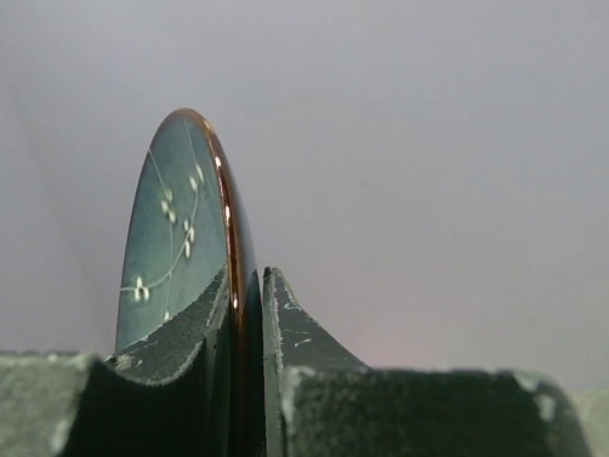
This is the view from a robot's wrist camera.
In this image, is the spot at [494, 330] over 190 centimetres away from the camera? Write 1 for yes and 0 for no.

0

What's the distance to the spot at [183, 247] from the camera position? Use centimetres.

20.9 centimetres.

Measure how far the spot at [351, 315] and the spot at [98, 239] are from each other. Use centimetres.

39.2 centimetres.

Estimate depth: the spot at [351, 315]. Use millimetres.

744 millimetres.

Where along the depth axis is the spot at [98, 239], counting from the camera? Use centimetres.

65.4 centimetres.

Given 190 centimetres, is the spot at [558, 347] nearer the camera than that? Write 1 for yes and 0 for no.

1

